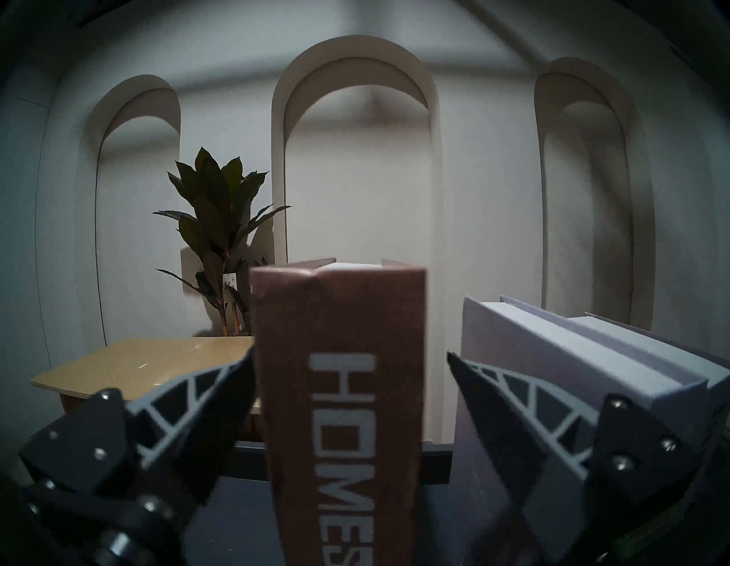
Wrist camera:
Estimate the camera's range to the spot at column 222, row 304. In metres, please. 1.198
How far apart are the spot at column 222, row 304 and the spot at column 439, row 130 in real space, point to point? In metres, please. 1.289
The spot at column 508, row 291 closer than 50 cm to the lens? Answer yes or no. No
